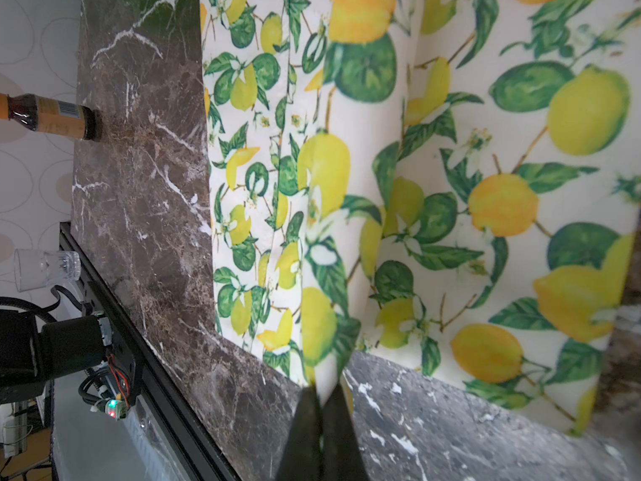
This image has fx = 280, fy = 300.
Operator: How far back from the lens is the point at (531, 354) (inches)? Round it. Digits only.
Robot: 4
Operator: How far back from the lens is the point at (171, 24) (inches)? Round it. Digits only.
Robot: 11
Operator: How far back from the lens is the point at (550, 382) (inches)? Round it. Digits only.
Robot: 4
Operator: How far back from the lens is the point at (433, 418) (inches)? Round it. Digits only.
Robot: 5
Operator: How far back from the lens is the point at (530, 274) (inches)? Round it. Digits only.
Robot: 4
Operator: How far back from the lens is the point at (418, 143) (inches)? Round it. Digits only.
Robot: 5
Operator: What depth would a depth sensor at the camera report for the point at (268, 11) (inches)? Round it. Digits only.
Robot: 7
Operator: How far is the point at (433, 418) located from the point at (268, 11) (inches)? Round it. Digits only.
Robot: 9
